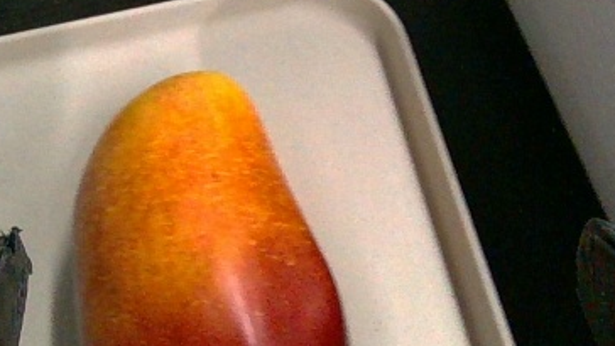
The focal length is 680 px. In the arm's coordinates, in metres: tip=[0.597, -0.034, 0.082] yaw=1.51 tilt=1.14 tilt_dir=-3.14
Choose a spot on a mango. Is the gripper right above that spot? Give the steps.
Mango: pixel (212, 323)
Where the gripper would land: (318, 341)
Error right in the picture: about -0.020 m
Error up in the picture: about 0.003 m
Picture right, in the arm's axes = (cos(yaw), sin(yaw)) = (cos(1.51), sin(1.51)) = (0.061, 0.998)
Picture up, in the arm's axes = (-sin(yaw), cos(yaw)) = (-0.998, 0.061)
Move = error right * picture right + error up * picture up = -0.020 * (0.061, 0.998) + 0.003 * (-0.998, 0.061) = (-0.004, -0.020) m
New position = tip + move = (0.597, -0.034) + (-0.004, -0.020) = (0.593, -0.054) m
Distance to move = sqrt((-0.004)^2 + (-0.020)^2) = 0.02040 m
Lined up (within 0.02 m)? 0.02040 >= 0.02, so no
